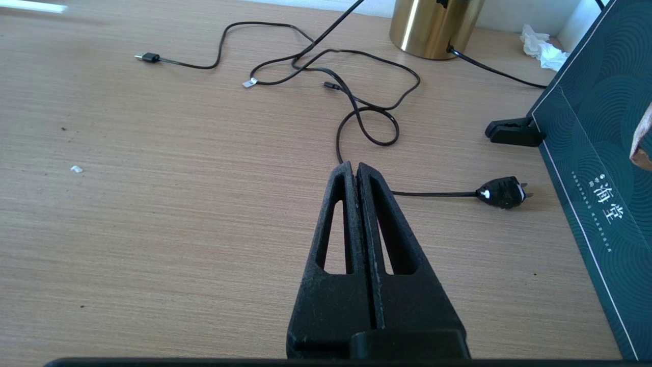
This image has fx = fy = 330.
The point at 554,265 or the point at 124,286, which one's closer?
The nearer one is the point at 124,286.
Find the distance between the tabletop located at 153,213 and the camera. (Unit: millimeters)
Depth: 294mm.
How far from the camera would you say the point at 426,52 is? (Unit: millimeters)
Estimated at 466mm.
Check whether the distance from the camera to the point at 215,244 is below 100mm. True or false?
False
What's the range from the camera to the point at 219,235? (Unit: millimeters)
Approximately 286mm.
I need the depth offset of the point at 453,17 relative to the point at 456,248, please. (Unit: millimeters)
The point at 453,17 is farther by 127mm.
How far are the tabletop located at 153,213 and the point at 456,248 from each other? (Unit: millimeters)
approx 276mm
